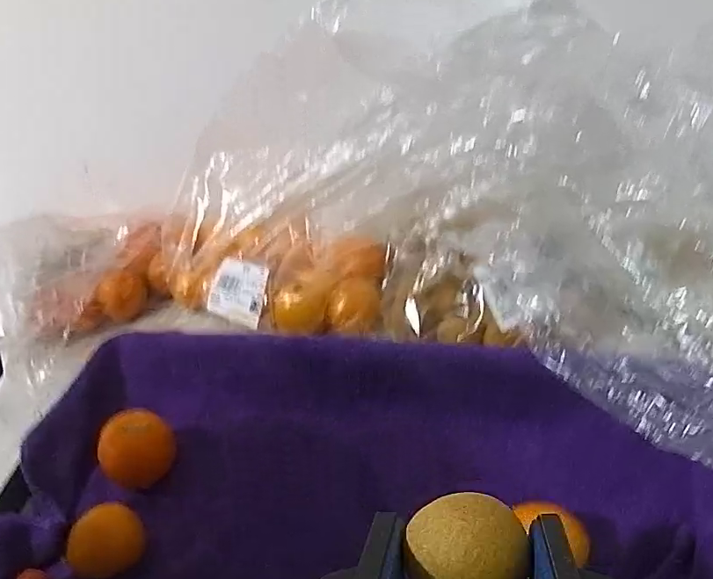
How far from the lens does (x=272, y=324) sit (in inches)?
12.71

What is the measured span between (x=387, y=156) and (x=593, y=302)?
166mm

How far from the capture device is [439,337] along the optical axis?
0.27 meters

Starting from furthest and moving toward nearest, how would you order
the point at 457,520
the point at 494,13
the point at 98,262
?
the point at 98,262, the point at 494,13, the point at 457,520

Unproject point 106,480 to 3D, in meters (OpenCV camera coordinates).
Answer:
(-0.139, 0.093, 0.257)

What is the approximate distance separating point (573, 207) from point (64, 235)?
0.37 metres

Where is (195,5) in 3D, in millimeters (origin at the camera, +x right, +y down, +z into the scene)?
(-135, -226, 374)

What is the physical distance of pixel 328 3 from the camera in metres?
0.24

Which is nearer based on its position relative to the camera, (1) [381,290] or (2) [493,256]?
(2) [493,256]

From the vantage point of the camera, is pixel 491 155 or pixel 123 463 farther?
pixel 491 155

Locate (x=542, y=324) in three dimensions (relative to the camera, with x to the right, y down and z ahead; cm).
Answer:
(8.2, 1.5, 23.1)

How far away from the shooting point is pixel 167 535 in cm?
22.0

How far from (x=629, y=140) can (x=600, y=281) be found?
6.8cm

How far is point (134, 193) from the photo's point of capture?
486 mm

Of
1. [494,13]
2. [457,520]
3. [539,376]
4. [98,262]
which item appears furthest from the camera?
[98,262]

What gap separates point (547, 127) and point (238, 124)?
210 millimetres

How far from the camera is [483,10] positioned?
1.045ft

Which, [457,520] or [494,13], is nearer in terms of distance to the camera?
[457,520]

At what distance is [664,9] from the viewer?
27.7 centimetres

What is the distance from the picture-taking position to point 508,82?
0.28 m

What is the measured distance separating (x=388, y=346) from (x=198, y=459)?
0.11 meters

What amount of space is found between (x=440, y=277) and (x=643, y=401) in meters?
0.13

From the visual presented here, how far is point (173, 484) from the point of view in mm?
246
